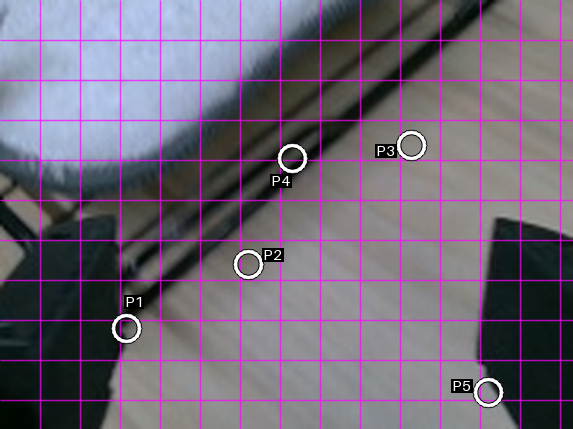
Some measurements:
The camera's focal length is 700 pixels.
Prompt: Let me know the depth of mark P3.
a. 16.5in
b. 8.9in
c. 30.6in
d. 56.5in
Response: b

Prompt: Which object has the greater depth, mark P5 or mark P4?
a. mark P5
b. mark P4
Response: b

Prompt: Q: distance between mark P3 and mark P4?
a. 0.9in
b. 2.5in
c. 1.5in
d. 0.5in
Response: c

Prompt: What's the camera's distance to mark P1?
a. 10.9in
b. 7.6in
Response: b

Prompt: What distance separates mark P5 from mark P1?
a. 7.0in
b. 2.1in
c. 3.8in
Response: c

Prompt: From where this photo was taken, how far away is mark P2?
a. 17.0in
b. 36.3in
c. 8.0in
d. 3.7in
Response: c

